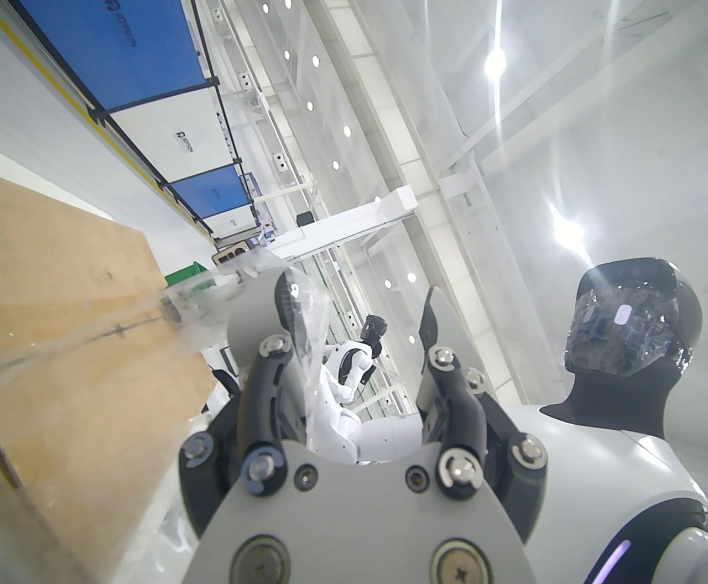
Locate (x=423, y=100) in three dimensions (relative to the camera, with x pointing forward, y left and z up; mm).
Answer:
(5357, -1296, 3993)

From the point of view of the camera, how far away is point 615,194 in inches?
145.76

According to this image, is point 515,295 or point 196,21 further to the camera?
point 515,295

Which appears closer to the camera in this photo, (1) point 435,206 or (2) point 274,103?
(1) point 435,206

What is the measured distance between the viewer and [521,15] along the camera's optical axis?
11.583 ft

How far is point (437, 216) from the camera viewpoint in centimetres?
587.2

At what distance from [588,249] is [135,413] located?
228.10 inches

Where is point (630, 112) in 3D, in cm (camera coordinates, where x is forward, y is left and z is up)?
(314.5, -364.2, 243.5)

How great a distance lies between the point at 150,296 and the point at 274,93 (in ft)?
30.54

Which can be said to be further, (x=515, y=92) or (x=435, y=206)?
(x=435, y=206)

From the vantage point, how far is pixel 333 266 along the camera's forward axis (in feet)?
26.29

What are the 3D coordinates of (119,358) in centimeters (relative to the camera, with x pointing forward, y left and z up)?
(20.6, 19.8, -5.4)

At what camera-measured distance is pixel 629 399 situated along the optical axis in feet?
1.11

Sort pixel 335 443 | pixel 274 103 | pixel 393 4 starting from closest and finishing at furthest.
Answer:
pixel 335 443, pixel 393 4, pixel 274 103

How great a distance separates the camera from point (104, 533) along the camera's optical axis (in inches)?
4.83

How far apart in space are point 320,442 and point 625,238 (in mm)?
5401

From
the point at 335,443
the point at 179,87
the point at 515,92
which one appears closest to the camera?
the point at 335,443

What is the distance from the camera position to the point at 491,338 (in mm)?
6039

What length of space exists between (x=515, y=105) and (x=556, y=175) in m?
1.34

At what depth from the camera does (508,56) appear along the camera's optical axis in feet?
12.94

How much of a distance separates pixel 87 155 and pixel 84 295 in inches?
107.49

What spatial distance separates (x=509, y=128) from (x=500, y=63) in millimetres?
1008

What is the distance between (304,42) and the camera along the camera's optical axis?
239.68 inches
